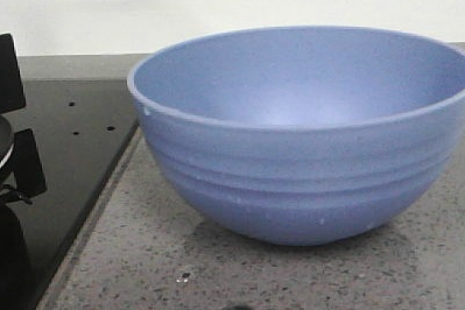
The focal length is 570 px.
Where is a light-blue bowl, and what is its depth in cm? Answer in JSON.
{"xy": [304, 127], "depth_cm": 19.2}
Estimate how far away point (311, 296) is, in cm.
22.8
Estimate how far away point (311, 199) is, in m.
0.213
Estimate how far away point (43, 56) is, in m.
0.582
